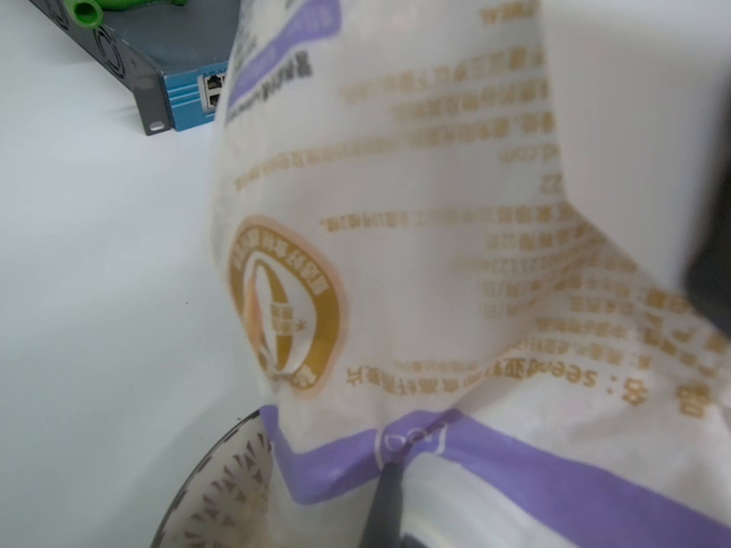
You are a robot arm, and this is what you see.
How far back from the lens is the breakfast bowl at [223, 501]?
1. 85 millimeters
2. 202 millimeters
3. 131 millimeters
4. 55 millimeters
3.

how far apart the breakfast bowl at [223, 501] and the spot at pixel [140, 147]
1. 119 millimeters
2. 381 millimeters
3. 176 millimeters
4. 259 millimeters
4.

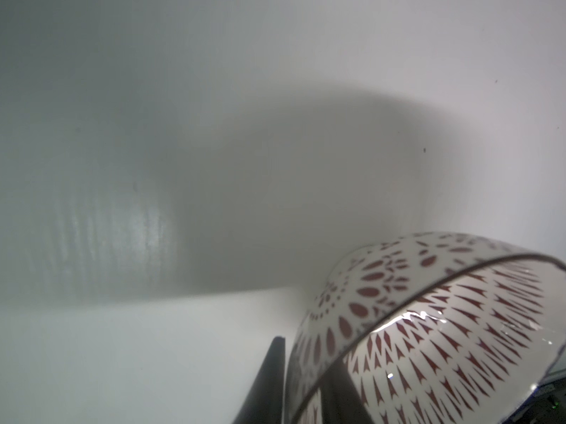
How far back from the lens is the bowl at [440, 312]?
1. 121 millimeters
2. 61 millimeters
1.

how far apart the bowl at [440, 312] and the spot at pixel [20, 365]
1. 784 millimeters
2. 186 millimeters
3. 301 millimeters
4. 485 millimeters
2.

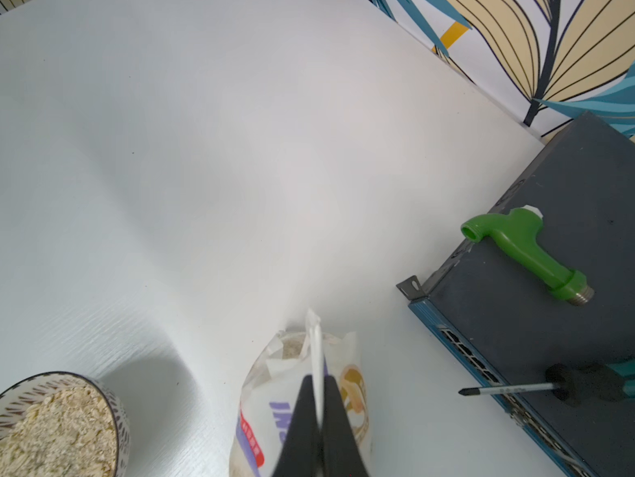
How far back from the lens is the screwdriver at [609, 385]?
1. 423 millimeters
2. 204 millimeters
2.

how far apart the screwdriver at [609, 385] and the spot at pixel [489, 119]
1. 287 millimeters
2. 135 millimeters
1.

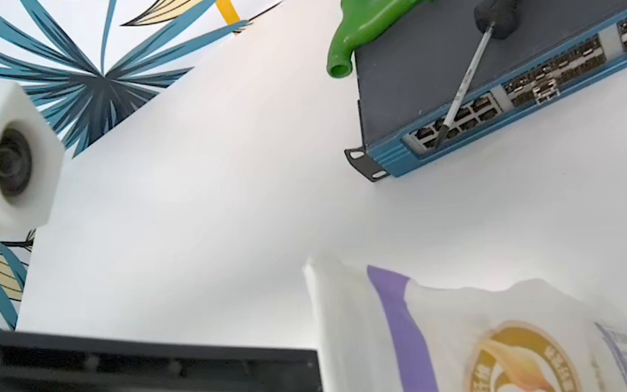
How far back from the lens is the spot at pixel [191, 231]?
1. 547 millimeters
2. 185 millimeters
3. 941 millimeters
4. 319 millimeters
1.

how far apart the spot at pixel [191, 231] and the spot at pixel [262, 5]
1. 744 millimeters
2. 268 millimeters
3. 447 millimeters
2.

